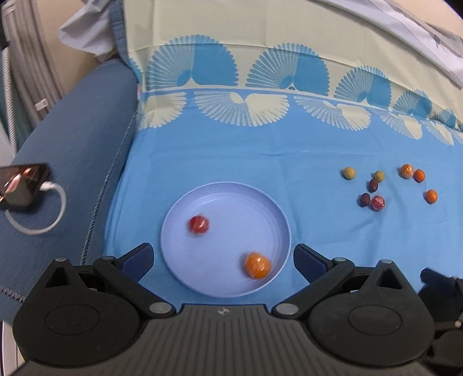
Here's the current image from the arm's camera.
Is the red fruit at (198, 224) too wide to fit between gripper fingers opened all the way to 2 centimetres? (yes/no) Yes
Vertically in the frame, which direction is the orange fruit at (257, 265) from the pale lilac plate at (219, 190): down or up? Down
From the red fruit at (198, 224) to the pale lilac plate at (219, 190): what is the 3D move in camera-relative left/right, up/down and forward/back? Round it. Right by 3 centimetres, up by 5 centimetres, forward by 5 centimetres
